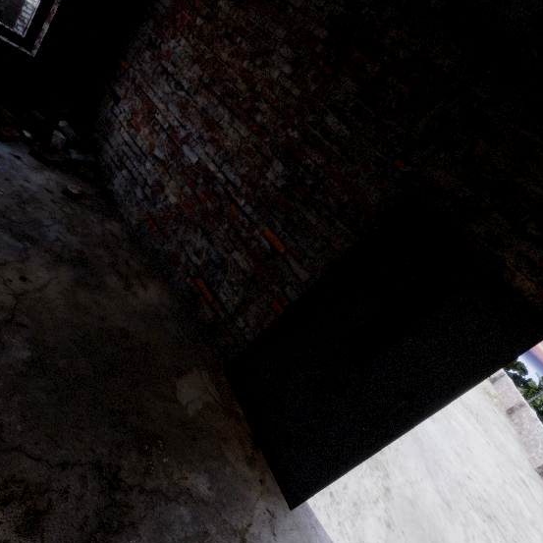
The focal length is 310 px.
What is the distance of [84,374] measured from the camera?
2.06m

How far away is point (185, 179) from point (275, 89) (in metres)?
1.25

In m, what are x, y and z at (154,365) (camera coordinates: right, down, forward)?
(-0.91, 0.73, 2.49)

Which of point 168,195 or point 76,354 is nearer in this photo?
point 76,354

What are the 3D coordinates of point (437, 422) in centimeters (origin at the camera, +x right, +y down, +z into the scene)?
(321, 291, 607)

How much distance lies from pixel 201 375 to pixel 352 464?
1362mm

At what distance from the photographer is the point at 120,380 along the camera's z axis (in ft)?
7.22

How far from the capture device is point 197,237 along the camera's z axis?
10.4 ft

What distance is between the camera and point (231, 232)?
298cm

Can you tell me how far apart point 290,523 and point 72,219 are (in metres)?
3.19

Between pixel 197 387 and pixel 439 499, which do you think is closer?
pixel 197 387

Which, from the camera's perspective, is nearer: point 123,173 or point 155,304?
point 155,304

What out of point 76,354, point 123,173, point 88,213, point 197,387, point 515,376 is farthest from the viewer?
point 515,376

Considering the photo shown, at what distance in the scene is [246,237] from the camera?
2.89m

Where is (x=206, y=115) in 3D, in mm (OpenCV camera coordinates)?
(-654, -1586, 3162)

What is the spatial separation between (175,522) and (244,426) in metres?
0.93

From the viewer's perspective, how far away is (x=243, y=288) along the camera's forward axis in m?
2.89

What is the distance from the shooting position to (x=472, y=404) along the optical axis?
9509 millimetres

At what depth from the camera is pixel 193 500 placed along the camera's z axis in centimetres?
197

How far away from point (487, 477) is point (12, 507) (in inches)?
286

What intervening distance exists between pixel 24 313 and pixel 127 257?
122 cm

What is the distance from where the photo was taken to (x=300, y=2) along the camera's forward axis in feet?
8.83

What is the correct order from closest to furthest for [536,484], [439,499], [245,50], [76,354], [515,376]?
[76,354]
[245,50]
[439,499]
[536,484]
[515,376]
